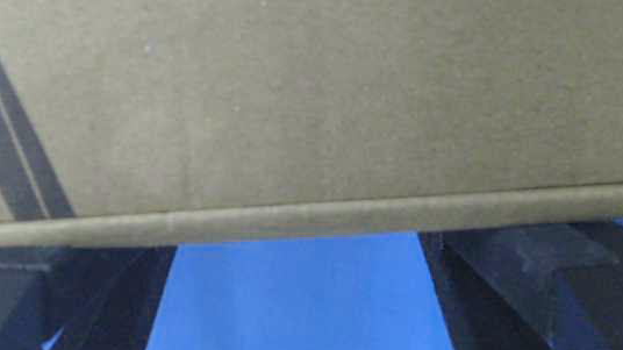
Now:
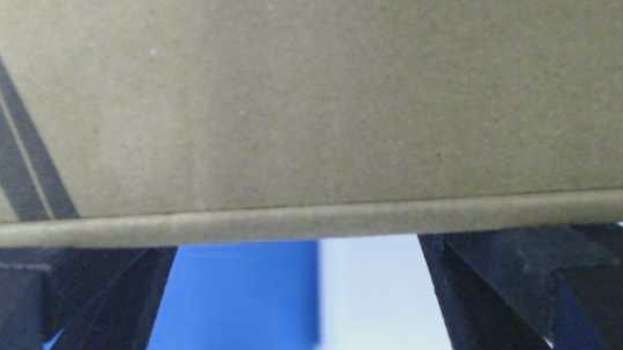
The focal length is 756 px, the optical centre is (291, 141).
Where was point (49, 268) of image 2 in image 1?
on the gripper
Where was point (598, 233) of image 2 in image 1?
on the gripper
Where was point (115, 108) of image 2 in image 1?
moved
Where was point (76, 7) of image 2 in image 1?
moved
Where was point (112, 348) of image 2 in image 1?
on the gripper
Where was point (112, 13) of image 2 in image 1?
moved
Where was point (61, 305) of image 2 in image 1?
on the gripper
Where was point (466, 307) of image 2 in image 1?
on the gripper
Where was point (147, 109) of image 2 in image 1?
moved
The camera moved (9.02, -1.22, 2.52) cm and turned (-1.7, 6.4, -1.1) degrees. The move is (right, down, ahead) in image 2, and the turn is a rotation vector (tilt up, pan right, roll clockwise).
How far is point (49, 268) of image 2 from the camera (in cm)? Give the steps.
Match in image 1: it moves with the camera, so can't triangulate
Depth by eye: about 9.3 cm
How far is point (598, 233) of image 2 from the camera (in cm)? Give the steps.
Match in image 1: it moves with the camera, so can't triangulate
Depth by eye: about 10.1 cm
